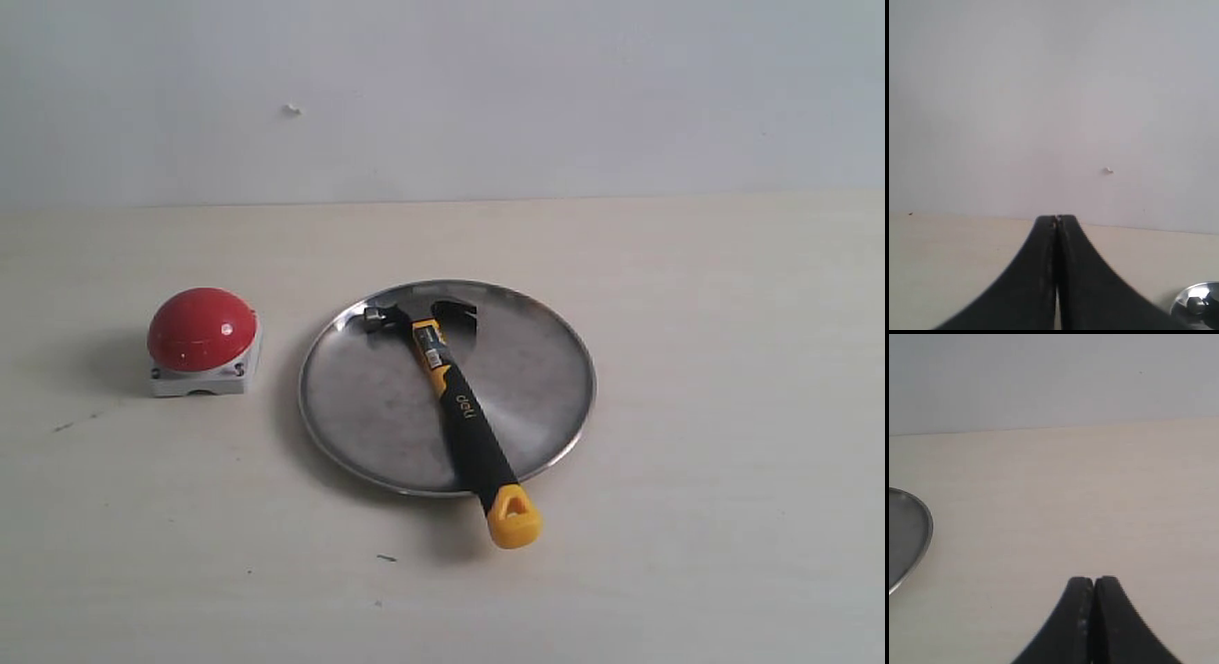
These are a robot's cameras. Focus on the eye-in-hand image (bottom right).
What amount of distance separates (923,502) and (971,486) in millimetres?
59

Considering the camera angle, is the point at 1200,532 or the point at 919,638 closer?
the point at 919,638

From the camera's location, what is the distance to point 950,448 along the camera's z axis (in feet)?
2.125

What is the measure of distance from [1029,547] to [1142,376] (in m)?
0.345

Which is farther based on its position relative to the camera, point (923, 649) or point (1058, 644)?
point (923, 649)

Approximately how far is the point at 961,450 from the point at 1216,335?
407mm

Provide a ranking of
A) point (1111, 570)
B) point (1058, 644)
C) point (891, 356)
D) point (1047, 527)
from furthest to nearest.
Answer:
1. point (891, 356)
2. point (1047, 527)
3. point (1111, 570)
4. point (1058, 644)

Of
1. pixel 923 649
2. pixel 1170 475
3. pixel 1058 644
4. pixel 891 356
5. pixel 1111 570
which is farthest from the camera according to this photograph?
pixel 891 356

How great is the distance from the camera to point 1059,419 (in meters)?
0.682

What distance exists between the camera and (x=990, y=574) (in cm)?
41.0

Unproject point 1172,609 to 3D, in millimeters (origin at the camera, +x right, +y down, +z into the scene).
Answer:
(101, 94, 354)

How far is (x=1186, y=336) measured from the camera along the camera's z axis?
23.24 inches

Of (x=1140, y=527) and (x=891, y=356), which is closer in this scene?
(x=1140, y=527)

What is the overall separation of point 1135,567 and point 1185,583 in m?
0.049

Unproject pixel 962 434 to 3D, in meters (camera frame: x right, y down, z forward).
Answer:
(-0.144, -0.102, 0.686)

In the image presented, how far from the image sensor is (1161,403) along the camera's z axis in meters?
0.655

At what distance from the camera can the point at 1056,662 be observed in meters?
0.075

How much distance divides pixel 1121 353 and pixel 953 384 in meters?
0.259

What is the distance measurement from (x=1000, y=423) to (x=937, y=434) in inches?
3.92

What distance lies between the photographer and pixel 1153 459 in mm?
571

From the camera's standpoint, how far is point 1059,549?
432 millimetres

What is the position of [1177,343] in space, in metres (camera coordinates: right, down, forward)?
(0.180, -0.226, 0.597)

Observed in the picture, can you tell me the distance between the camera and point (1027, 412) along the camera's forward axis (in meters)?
0.679
